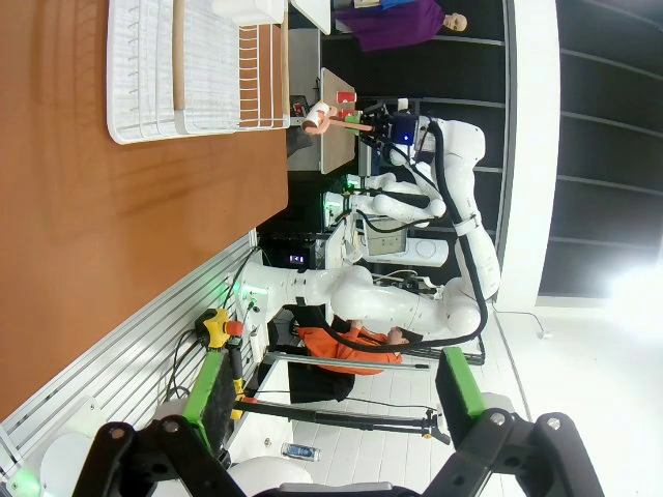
(1) From this vantage point, how far off is point [182, 138]?
Solution: 0.62 m
(2) From this vantage point, how far off is the table at [104, 228]?
Solution: 0.45 m
(3) From this vantage point, how far off is point [516, 290]?
Solution: 4.30 m
(4) From this vantage point, how far off is point [398, 446]?
Solution: 2.36 m
(5) From this vantage point, how far off is point [637, 393]?
Solution: 2.51 m
(6) From this vantage point, how far off is point [498, 179]?
Solution: 4.00 m
(7) What distance is point [264, 441] from the camera at?
Solution: 1.17 m
